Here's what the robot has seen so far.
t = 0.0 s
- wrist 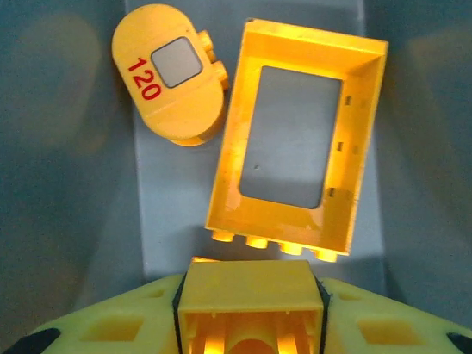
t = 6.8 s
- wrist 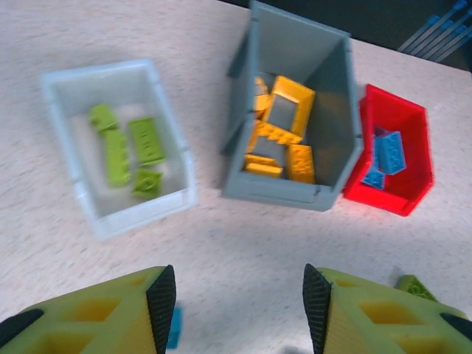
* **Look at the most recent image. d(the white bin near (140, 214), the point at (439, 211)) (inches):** 20.3
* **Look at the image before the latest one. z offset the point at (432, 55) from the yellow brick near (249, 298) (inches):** 1.7
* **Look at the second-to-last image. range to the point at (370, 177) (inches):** 7.0
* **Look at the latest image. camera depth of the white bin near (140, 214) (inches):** 12.5
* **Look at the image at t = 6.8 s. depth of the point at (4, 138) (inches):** 13.2
